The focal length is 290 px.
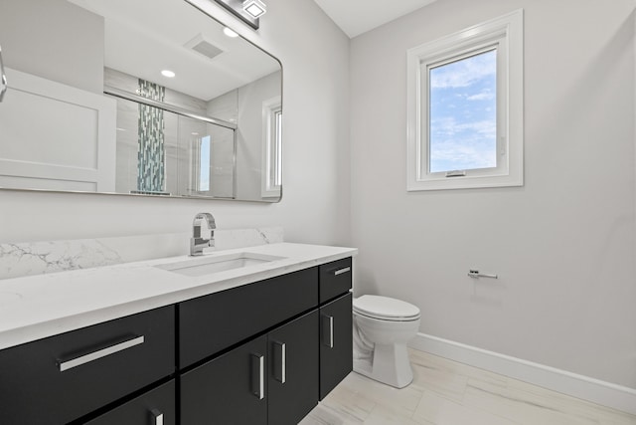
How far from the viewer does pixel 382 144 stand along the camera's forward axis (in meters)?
2.36

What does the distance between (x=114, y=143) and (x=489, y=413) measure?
214 centimetres

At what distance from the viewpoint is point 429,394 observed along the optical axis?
164 cm

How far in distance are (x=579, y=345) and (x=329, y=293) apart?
1.50 m

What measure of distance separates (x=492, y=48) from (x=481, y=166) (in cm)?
80

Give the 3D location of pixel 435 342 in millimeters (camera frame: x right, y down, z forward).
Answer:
(856, 947, 2086)

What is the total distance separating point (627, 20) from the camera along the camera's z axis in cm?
149

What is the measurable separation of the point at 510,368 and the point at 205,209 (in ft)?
6.78

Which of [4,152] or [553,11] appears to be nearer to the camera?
[4,152]

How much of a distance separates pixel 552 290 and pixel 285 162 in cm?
178

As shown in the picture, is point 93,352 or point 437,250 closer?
point 93,352

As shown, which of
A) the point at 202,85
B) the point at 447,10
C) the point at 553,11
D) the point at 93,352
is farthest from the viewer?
the point at 447,10

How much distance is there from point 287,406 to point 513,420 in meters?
1.19

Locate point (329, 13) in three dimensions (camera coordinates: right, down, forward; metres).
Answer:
(0.09, -1.54, 2.23)

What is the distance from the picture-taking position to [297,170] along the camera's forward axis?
1965 millimetres

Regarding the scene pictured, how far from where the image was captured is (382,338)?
1710mm

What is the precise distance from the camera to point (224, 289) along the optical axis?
832 mm

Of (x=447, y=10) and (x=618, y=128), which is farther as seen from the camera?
(x=447, y=10)

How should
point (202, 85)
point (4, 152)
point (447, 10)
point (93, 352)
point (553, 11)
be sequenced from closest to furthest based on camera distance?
point (93, 352)
point (4, 152)
point (202, 85)
point (553, 11)
point (447, 10)

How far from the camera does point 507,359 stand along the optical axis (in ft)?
5.97

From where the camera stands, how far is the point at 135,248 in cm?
112

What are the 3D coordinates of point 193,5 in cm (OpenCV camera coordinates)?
(-58, -96, 134)

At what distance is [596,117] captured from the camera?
157cm
